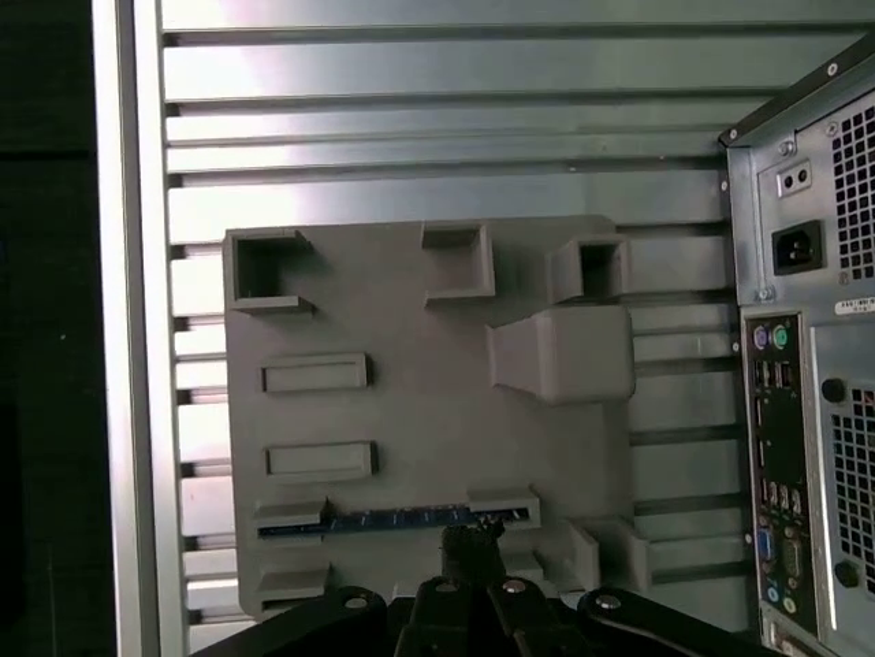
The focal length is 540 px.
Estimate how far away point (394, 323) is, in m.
0.29
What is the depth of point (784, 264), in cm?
28.5
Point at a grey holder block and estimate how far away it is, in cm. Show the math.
Position in the image: (566, 355)
Opposite edges: (558, 308), (563, 403)
Apparent size = √((563 - 558)² + (403 - 308)²) = 95 px
Actual size ≈ 2.8 cm
Distance = focal length × actual size / apparent size = 540 × 2.8 / 95 = 15.9 cm
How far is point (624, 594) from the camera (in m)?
0.12
